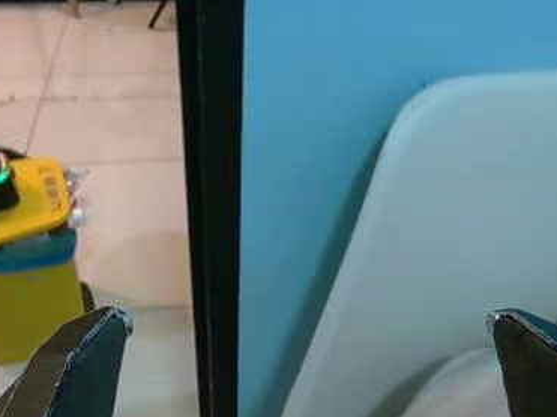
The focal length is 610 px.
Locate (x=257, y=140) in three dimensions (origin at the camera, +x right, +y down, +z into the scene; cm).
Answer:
(-1.3, -4.1, 37.5)

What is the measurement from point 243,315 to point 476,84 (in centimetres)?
23.1

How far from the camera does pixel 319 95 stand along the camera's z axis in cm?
36.3

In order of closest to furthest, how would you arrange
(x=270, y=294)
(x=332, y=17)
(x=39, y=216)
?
(x=332, y=17) → (x=270, y=294) → (x=39, y=216)

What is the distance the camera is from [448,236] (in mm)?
389

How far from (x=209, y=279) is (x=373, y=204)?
139mm

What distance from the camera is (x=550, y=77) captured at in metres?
0.371

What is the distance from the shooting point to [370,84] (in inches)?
14.27

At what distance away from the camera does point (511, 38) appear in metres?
0.358

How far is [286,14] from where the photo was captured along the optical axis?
1.097ft

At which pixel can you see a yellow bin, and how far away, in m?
[14,254], 0.896 m

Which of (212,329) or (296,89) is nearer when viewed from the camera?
(296,89)

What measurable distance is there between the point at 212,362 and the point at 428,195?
0.756ft

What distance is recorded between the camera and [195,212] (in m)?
0.437

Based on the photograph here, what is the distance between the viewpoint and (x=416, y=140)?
0.360 meters

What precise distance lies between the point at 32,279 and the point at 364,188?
700mm

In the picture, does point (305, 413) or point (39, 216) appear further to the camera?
point (39, 216)

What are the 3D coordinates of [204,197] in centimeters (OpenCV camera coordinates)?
(-4.8, -0.7, 40.2)
